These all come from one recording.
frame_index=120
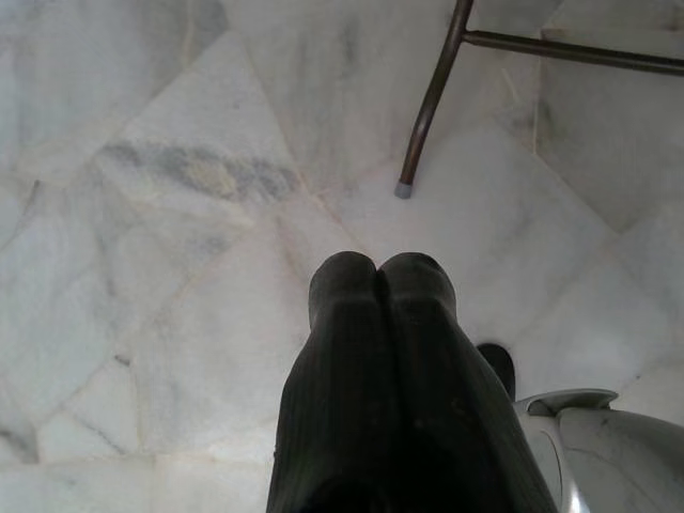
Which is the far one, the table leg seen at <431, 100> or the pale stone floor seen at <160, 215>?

The pale stone floor

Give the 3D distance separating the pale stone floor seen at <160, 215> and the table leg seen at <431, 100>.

48.2cm

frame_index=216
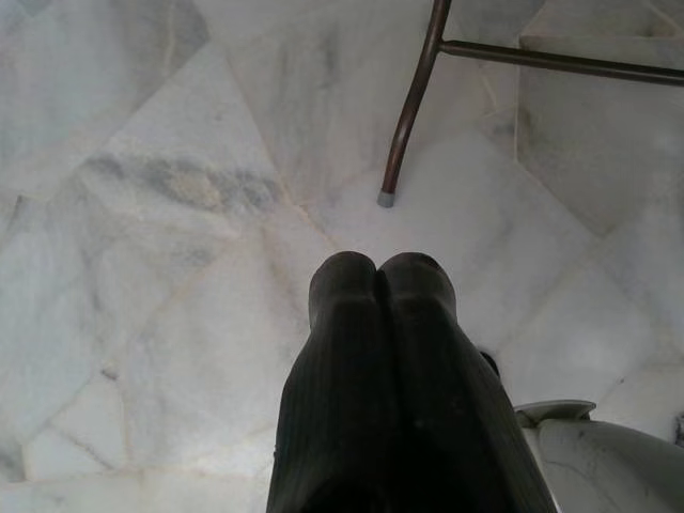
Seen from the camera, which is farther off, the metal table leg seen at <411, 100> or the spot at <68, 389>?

The spot at <68, 389>

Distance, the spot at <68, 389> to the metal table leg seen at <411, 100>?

72.1cm

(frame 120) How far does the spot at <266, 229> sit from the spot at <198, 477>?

40.6cm

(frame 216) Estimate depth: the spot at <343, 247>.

69.0cm

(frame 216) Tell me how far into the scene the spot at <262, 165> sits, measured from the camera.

73.3cm

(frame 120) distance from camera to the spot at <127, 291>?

75.3cm

